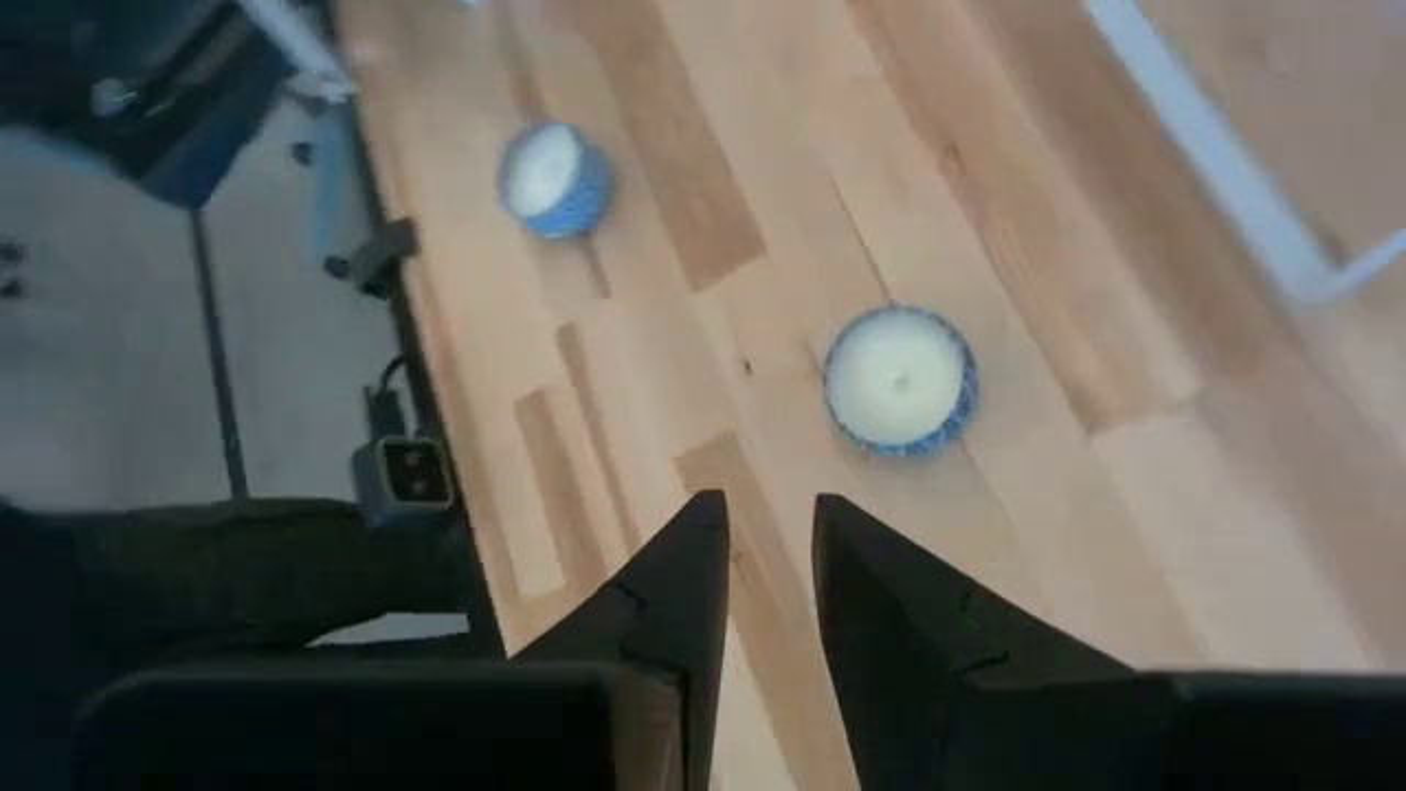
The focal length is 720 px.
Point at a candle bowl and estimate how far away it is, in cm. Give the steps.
Pixel: (899, 379)
Endpoints: (824, 380), (976, 380)
Span in the image = 976 − 824 = 152 px
Physical span ≈ 6.0 cm
Depth = focal length × physical span / span in the image = 720 × 6.0 / 152 = 28.4 cm
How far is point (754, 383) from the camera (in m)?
0.352
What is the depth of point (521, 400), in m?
0.417
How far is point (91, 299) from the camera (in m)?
2.256
